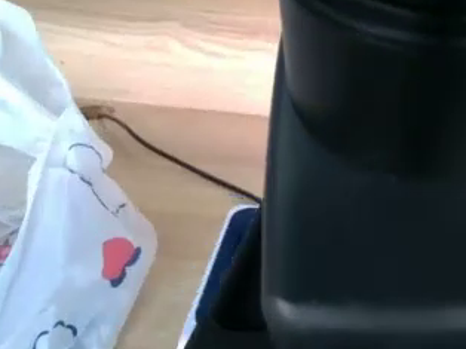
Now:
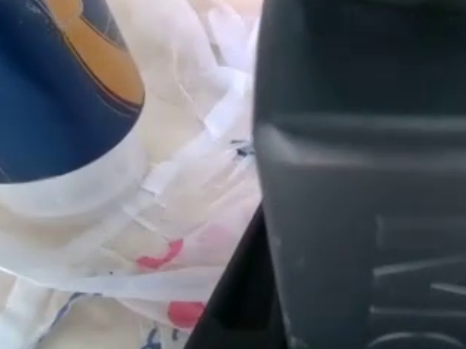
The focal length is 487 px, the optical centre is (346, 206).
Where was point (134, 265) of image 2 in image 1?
out of view
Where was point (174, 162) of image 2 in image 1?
out of view
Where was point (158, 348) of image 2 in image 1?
out of view
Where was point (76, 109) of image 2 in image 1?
out of view
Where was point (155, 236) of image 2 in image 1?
out of view
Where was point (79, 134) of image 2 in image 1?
out of view
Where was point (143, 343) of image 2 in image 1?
out of view
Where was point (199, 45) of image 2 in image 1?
out of view
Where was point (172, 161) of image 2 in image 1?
out of view
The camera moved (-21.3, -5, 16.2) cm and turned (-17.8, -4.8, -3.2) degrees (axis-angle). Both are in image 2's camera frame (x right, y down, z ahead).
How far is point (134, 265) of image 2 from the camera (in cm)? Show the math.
Match in image 1: out of view, so can't triangulate
Depth ≈ 13.2 cm
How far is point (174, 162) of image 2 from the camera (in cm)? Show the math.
Match in image 1: out of view, so can't triangulate
Depth ≈ 15.7 cm
